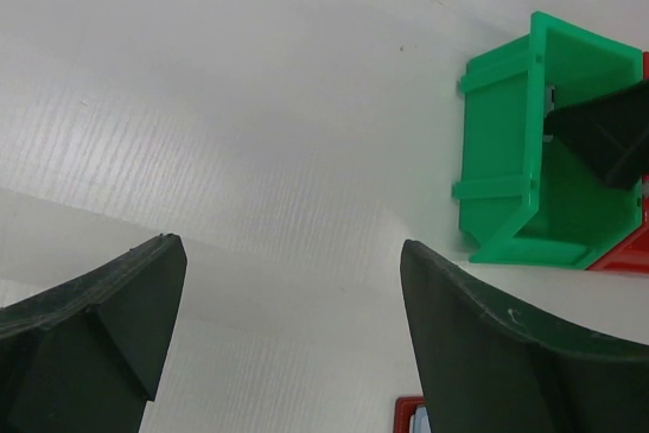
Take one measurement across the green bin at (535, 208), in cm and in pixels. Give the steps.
Actual size ≈ 18.4 cm
Opposite edges: (543, 265), (559, 20)
Apparent size = √((559 - 543)² + (265 - 20)²) = 246 px
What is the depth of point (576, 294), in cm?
42.6
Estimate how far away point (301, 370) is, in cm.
31.7
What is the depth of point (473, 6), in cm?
40.2
